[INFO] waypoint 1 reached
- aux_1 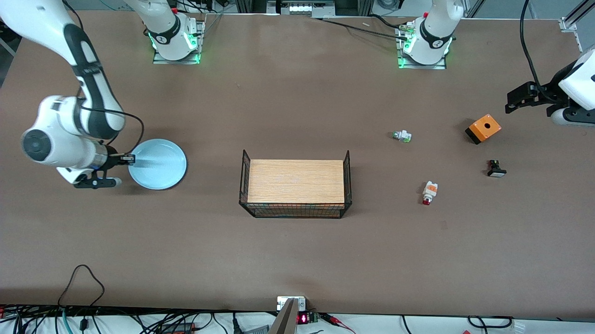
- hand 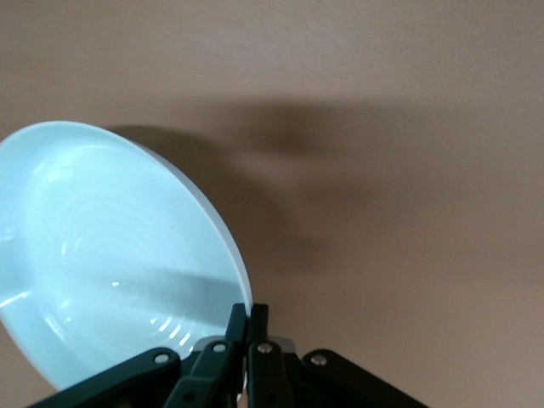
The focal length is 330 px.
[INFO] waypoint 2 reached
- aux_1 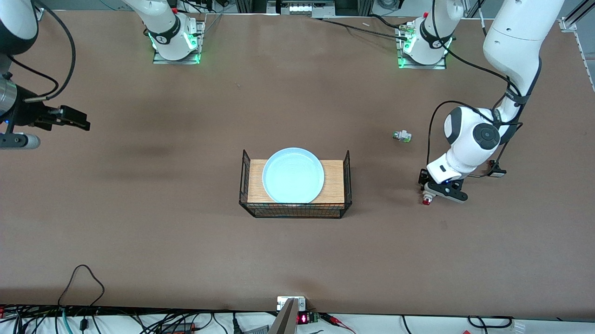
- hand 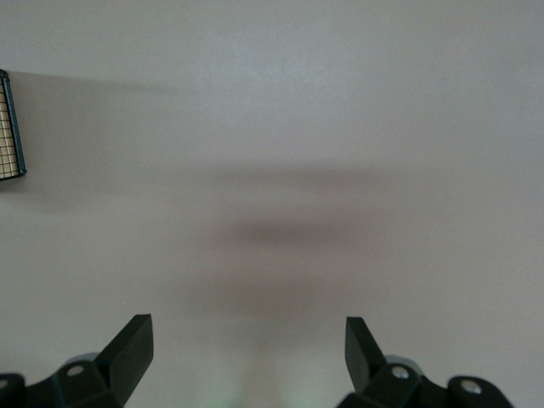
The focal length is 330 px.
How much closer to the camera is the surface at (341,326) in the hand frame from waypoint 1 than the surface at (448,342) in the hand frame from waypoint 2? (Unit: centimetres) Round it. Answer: 33
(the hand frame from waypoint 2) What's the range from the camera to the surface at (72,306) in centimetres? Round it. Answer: 58
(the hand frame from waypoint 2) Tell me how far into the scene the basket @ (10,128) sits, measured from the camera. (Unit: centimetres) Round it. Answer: 49
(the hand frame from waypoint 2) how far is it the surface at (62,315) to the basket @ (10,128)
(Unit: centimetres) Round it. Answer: 33
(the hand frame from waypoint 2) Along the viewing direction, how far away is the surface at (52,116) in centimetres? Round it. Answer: 50
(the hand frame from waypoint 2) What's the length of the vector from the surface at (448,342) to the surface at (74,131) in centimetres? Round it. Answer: 73
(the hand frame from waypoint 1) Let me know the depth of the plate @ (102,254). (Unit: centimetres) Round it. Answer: 19
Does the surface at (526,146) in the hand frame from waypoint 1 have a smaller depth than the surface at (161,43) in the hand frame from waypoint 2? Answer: Yep.
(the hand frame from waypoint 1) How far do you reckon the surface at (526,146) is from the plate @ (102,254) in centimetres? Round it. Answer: 27
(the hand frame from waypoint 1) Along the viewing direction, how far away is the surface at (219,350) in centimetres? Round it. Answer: 12
